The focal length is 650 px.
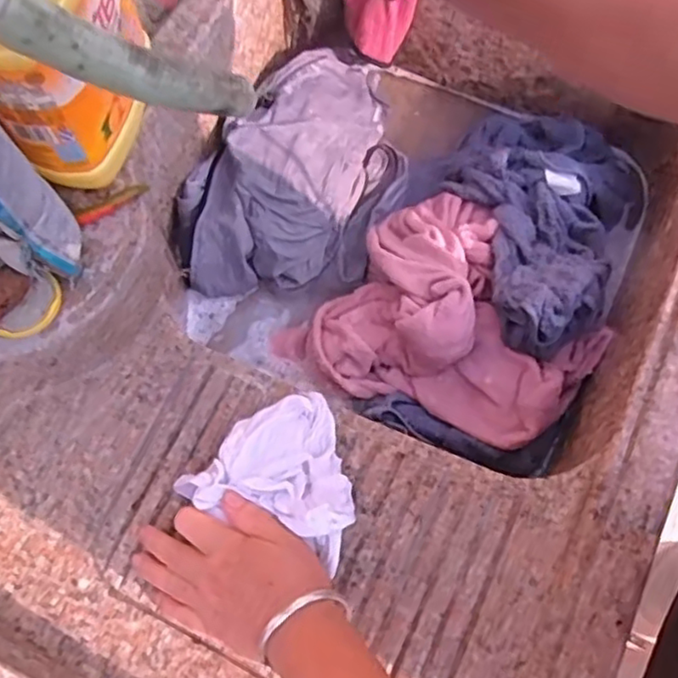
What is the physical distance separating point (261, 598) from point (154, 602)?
0.362ft

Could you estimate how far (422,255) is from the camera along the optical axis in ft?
2.04

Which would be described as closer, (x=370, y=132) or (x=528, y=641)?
(x=528, y=641)

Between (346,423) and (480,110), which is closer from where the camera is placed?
(346,423)

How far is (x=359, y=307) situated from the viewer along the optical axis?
65.8 centimetres

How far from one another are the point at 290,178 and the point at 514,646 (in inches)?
17.80

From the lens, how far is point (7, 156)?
1.216 ft

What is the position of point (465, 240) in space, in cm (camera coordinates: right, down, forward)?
(12.1, -9.5, 62.7)

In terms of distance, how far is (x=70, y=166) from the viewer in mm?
479

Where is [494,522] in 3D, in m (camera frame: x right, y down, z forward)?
(0.115, 0.135, 0.481)

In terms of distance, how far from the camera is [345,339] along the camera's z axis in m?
0.63

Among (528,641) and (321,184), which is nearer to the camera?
(528,641)

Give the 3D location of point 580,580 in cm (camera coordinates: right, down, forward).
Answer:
(16.3, 16.3, 44.2)

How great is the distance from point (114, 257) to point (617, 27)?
38.2 cm

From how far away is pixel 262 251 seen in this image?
2.203ft

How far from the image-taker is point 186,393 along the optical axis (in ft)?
1.85

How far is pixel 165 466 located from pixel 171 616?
4.61 inches

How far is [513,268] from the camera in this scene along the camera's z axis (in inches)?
24.16

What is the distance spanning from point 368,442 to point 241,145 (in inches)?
12.74

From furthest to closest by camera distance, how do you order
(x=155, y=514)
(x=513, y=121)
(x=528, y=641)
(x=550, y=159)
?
(x=513, y=121)
(x=550, y=159)
(x=155, y=514)
(x=528, y=641)

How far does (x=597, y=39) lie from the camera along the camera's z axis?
0.948ft

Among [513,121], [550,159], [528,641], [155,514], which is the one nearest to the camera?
[528,641]

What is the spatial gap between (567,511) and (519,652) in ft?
0.33
